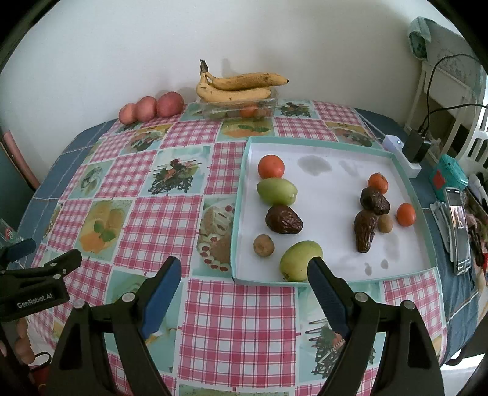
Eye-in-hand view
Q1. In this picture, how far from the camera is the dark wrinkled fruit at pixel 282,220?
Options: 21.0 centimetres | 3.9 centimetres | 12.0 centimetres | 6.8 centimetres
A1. 21.0 centimetres

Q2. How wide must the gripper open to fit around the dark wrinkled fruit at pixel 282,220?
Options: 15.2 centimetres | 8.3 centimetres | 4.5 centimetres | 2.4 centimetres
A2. 4.5 centimetres

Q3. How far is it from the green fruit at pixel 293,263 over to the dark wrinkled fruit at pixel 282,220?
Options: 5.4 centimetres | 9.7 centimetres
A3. 5.4 centimetres

